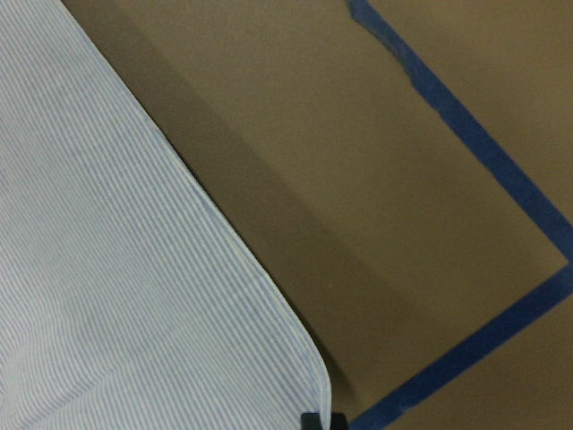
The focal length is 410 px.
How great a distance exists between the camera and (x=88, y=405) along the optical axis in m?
0.184

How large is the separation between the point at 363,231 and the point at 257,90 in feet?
0.261

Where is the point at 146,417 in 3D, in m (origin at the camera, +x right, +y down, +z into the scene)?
(-0.060, 0.087, 0.177)

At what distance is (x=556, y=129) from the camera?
163 millimetres

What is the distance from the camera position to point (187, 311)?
18.1cm

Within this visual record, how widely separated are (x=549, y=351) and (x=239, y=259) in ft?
0.424

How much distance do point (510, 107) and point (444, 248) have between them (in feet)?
0.207

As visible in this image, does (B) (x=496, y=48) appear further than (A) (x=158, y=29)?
No

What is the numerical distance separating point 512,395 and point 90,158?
21.0 cm

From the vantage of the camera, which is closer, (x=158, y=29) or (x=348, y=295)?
(x=348, y=295)

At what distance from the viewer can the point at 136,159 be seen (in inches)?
7.60

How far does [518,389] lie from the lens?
6.39 inches

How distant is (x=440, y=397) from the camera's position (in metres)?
0.168

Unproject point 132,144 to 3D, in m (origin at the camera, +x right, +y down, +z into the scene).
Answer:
(-0.073, -0.032, 0.194)

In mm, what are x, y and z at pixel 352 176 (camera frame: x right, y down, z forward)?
(28, -16, 178)

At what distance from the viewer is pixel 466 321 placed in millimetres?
167

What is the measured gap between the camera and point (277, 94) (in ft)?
0.611

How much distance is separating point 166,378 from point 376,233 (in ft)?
0.358

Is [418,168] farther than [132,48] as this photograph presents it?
No

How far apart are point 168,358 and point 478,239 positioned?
0.458ft

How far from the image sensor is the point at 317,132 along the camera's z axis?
182 millimetres
